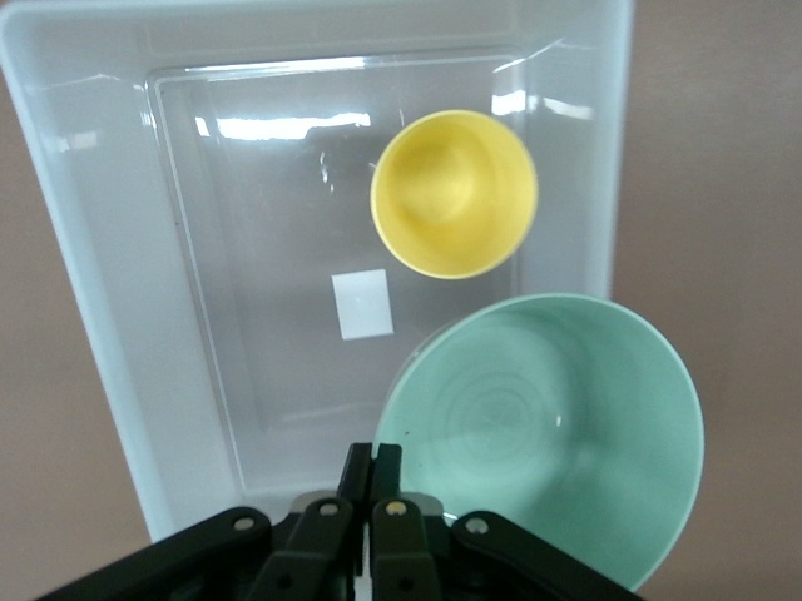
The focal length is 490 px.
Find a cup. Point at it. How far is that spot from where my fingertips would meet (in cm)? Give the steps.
Where the fingertips would meet: pixel (374, 489), depth ≈ 16.4 cm
Cup: pixel (455, 180), depth ≈ 30.0 cm
Forward = object depth - fingertip depth = 30.0 - 16.4 = 13.6 cm
Right of the fingertips ≈ 4.2 cm
Down from the fingertips ≈ -14.0 cm
Distance = sqrt(forward^2 + right^2 + down^2) = sqrt(13.6^2 + 4.2^2 + (-14.0)^2) = 20.0 cm
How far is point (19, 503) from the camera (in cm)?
35.9
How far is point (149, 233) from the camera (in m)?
0.278
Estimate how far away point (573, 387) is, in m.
0.213
